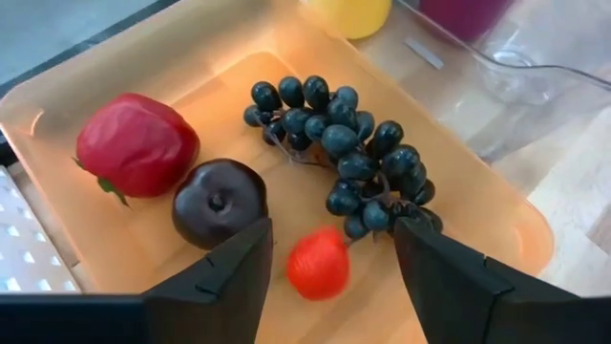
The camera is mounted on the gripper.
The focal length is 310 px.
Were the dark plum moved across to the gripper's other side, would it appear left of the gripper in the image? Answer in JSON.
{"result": "no"}
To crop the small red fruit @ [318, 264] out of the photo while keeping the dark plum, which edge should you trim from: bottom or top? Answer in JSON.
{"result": "bottom"}
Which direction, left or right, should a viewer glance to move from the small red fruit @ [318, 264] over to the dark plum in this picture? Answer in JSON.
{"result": "left"}
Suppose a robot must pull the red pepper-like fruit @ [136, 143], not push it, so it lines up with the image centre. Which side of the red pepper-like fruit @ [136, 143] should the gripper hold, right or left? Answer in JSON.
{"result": "right"}
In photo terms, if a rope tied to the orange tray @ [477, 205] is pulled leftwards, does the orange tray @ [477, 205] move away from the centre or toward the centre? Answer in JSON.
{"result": "toward the centre"}
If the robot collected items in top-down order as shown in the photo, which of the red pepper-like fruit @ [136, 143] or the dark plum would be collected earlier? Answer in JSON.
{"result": "the red pepper-like fruit"}
